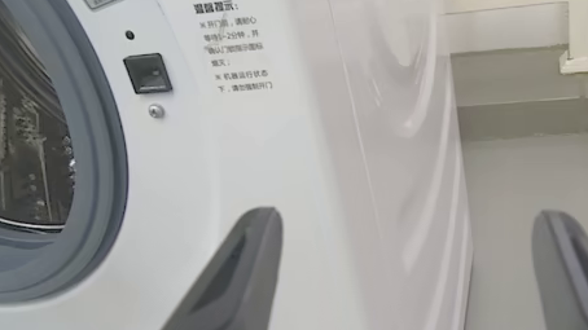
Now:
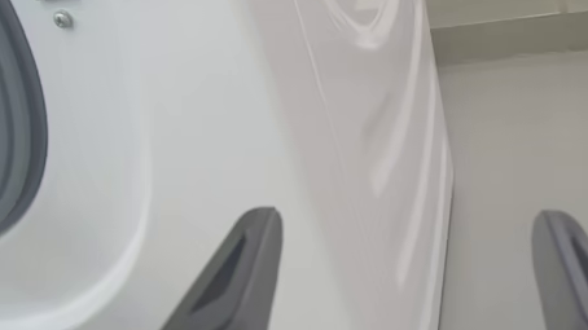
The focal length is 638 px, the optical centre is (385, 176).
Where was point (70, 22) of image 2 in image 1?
[162, 113]
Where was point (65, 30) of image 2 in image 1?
[157, 119]
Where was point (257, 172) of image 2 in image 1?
[309, 244]
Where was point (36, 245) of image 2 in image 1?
[100, 300]
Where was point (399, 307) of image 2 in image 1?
out of view
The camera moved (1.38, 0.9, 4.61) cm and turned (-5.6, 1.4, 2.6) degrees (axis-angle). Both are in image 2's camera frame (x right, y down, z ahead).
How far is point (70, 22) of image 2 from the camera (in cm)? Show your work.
In image 1: (162, 113)
Lens distortion: small
Corrected for the turn = (162, 113) rotated by (5.6, -1.4, -2.6) degrees = (137, 59)
Parallax in x = 137 − 70 = 67 px
Pixels from centre = 137 − 385 = -248 px
Depth = (focal length × move right − pixels from centre × move ahead) / parallax = (638 × 1.38 − (-248) × 4.61) / 67 = (880.44 − (-1143.28)) / 67 = 2023.72 / 67 = 30.2 cm
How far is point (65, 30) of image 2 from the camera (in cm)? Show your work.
In image 1: (157, 119)
Lens distortion: small
Corrected for the turn = (157, 119) rotated by (5.6, -1.4, -2.6) degrees = (132, 66)
Parallax in x = 132 − 65 = 67 px
Pixels from centre = 132 − 385 = -253 px
Depth = (focal length × move right − pixels from centre × move ahead) / parallax = (638 × 1.38 − (-253) × 4.61) / 67 = (880.44 − (-1166.33)) / 67 = 2046.77 / 67 = 30.5 cm
